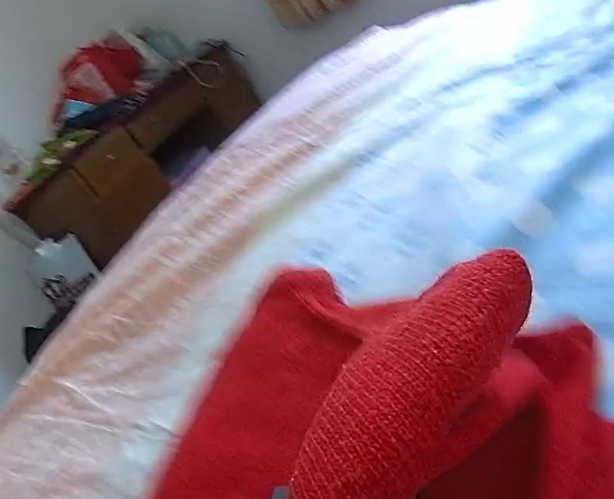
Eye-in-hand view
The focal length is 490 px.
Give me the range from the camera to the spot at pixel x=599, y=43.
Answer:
roughly 49.4 cm
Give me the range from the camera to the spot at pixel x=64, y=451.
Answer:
roughly 35.0 cm
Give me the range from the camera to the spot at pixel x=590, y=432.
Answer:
roughly 13.8 cm
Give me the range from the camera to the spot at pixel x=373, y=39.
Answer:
roughly 119.0 cm
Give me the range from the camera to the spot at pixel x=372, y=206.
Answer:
roughly 39.4 cm
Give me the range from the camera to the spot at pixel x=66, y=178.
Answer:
roughly 160.5 cm
